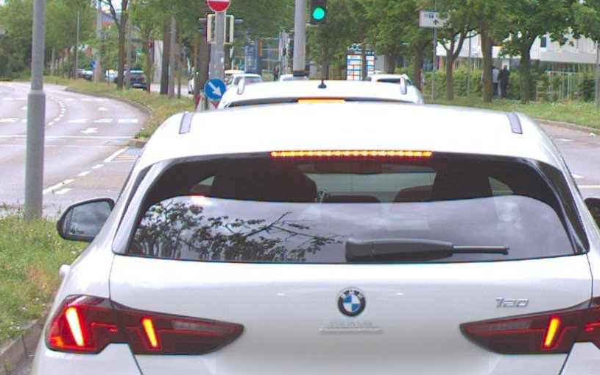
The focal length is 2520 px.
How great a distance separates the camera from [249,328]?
650 cm

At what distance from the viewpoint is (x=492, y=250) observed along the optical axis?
21.5 ft

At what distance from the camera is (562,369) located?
649 centimetres

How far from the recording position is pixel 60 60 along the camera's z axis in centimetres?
2282

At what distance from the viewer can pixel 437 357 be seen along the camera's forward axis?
21.6 ft

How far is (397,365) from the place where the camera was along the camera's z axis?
6.61 metres

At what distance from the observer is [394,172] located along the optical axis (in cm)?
678

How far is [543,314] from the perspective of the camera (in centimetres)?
649

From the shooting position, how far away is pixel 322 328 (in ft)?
21.3
